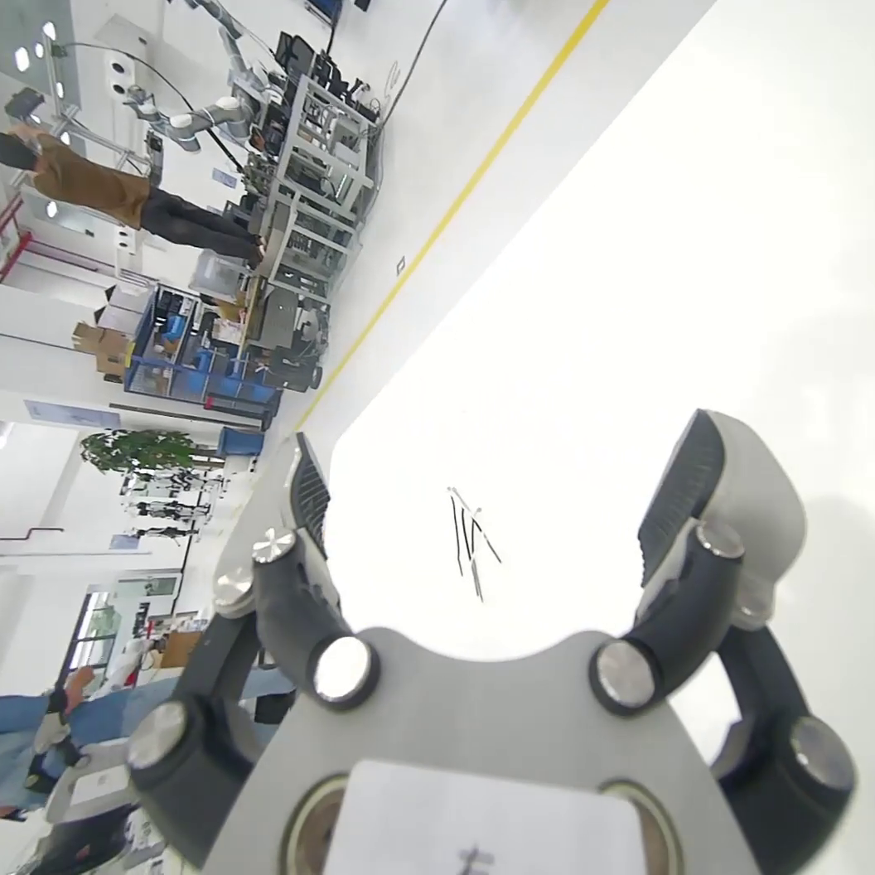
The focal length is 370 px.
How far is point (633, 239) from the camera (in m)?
0.327
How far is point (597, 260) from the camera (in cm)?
35.6
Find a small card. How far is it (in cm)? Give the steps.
Position in the image: (406, 819)
Edges: (339, 817), (638, 817)
Apparent size = 638 - 339 = 299 px
Physical size ~ 3.6 cm
Depth = focal length * physical size / apparent size = 370 * 3.6 / 299 = 4.5 cm
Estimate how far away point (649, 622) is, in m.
0.066
